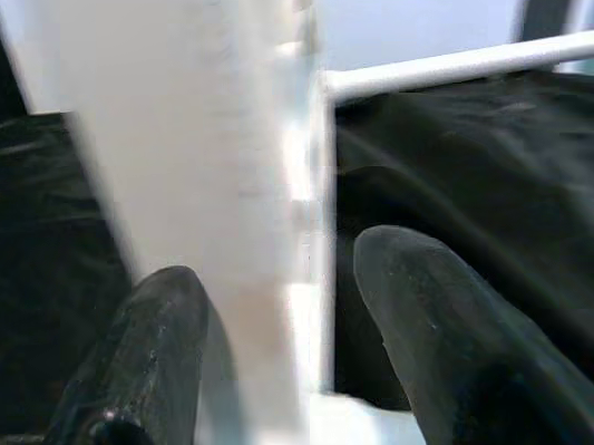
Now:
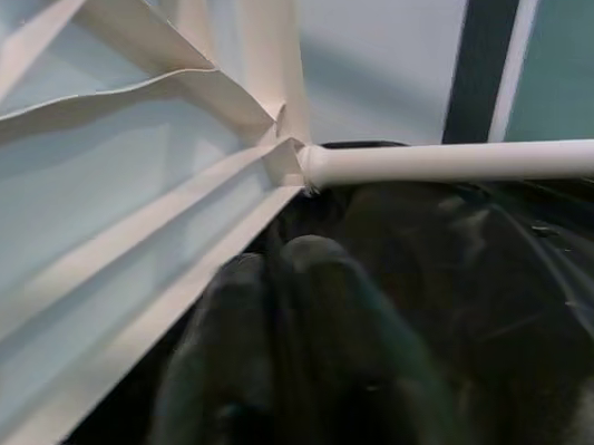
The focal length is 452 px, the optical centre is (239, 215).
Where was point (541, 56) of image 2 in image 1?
out of view
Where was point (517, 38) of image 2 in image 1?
out of view
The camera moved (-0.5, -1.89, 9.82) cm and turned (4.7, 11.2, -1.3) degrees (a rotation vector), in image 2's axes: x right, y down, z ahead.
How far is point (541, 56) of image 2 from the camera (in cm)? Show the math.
Same point in image 1: out of view, so can't triangulate
Depth by eye: about 57.7 cm
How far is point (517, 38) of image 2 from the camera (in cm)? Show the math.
Same point in image 1: out of view, so can't triangulate
Depth by eye: about 56.8 cm
